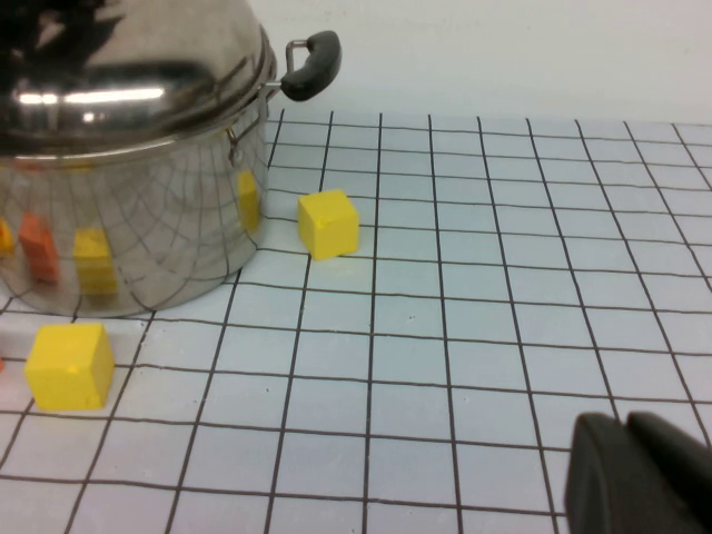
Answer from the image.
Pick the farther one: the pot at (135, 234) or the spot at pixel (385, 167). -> The spot at pixel (385, 167).
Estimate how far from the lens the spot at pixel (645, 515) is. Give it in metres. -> Approximately 0.083 m.
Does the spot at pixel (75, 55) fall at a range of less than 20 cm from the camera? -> No.
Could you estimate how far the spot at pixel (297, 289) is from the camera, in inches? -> Approximately 18.3 in.
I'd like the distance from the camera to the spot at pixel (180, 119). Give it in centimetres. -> Approximately 35.9 cm.
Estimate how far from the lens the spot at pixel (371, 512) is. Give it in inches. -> Approximately 13.4 in.
